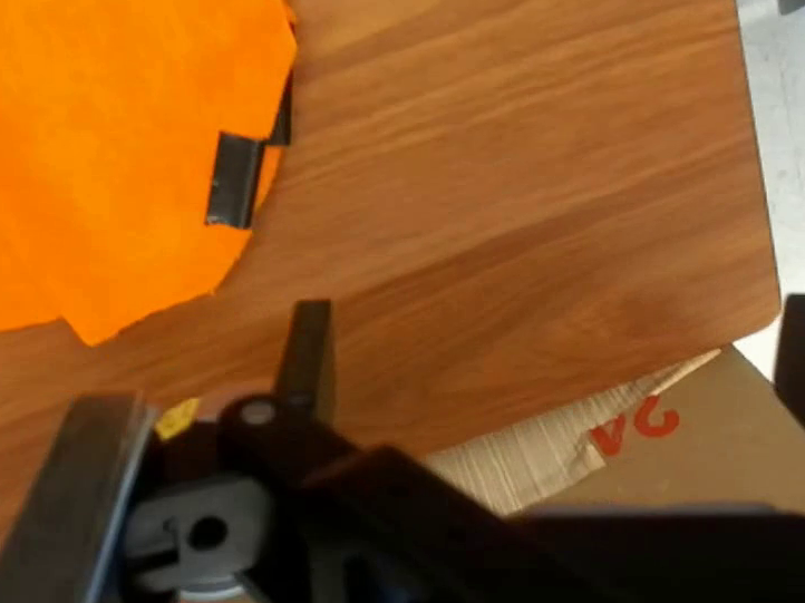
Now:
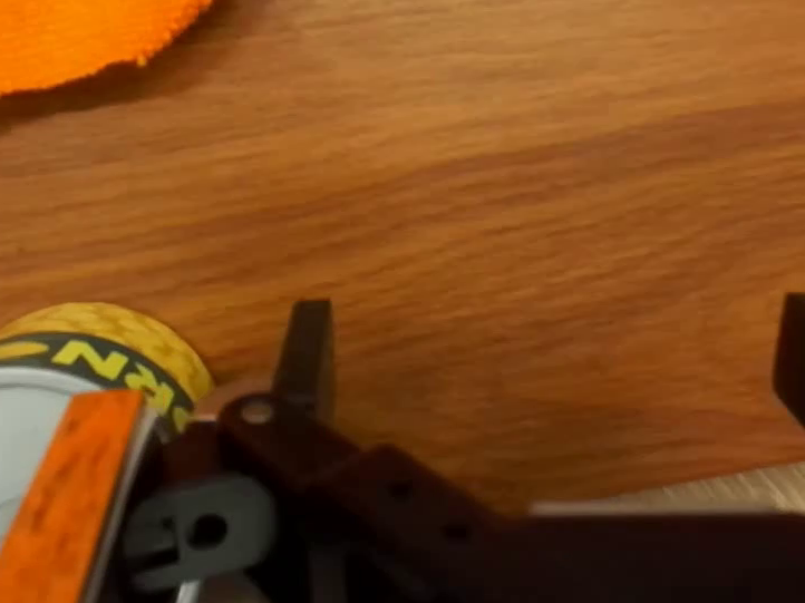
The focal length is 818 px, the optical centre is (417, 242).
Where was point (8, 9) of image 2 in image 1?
[137, 276]
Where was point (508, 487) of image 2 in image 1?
[440, 438]
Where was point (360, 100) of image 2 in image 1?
[323, 267]
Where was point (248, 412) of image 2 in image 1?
on the gripper
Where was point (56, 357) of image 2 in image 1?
hidden
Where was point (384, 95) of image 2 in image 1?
[335, 261]
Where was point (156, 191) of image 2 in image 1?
[225, 335]
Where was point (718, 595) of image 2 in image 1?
on the gripper
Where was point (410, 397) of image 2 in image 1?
[379, 406]
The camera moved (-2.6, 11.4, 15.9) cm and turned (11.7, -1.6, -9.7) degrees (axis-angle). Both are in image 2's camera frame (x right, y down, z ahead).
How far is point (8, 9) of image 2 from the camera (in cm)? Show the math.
In image 1: (137, 276)
Lens distortion: small
Without the rotation = (137, 276) rotated by (-11.7, 1.6, 9.7) degrees = (140, 398)
Parallax in y = 398 - 9 = 389 px
Pixels from centre = 398 - 242 = 156 px
Depth = (focal length * move down - pixels from centre * move ahead) / parallax = (818 * 11.4 - 156 * 15.9) / 389 = (9325.2 - 2480.4) / 389 = 6844.8 / 389 = 17.6 cm
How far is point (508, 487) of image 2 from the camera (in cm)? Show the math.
In image 1: (440, 438)
Lens distortion: small
Without the rotation = (440, 438) rotated by (-11.7, 1.6, 9.7) degrees = (415, 629)
Parallax in y = 629 - 487 = 142 px
Pixels from centre = 629 - 242 = 387 px
Depth = (focal length * move down - pixels from centre * move ahead) / parallax = (818 * 11.4 - 387 * 15.9) / 142 = (9325.2 - 6153.3) / 142 = 3171.9 / 142 = 22.3 cm
